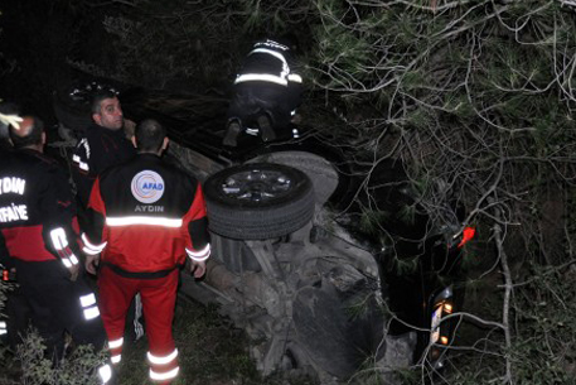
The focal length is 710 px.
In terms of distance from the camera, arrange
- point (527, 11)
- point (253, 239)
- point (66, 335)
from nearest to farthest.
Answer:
1. point (527, 11)
2. point (253, 239)
3. point (66, 335)

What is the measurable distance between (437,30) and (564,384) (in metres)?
2.11

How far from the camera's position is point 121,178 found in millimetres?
4686

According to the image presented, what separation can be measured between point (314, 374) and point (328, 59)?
2.37 meters

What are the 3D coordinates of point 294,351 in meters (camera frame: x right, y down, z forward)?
(0.05, 1.18, 5.23)

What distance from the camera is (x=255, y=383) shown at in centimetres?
523

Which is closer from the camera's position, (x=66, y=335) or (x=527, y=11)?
(x=527, y=11)

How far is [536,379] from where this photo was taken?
3.98 metres

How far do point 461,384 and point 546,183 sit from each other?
2144mm

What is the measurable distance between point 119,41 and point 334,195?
7011mm

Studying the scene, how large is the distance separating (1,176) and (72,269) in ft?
2.56

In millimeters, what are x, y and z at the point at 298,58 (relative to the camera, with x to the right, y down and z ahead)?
(86, -1152, 6151)

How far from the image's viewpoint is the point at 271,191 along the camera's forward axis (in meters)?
4.98

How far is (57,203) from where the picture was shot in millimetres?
4763

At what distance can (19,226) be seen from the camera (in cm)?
476

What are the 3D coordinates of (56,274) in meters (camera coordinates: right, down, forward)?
(-1.62, 0.57, 4.86)

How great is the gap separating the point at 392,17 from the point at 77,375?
9.63ft

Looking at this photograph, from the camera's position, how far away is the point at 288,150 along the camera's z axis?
17.7ft

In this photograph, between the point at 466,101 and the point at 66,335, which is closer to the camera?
the point at 466,101

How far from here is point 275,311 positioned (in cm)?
502

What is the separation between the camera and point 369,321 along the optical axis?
15.3ft

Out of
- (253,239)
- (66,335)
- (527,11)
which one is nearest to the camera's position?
(527,11)
